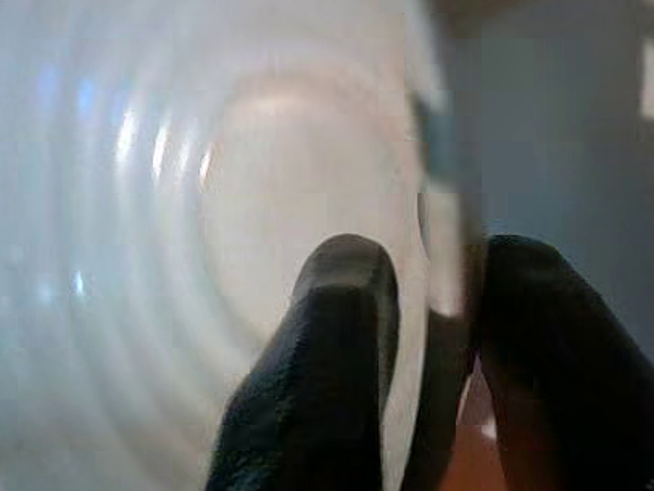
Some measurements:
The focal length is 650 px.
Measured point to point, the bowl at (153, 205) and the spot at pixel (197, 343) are 0.038 m apart.
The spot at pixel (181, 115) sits 0.166 m from the camera.
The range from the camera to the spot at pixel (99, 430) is 0.178 m.
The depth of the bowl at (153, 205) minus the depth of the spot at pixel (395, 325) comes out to 0.096 m.
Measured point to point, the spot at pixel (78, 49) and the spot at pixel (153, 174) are 0.035 m apart.
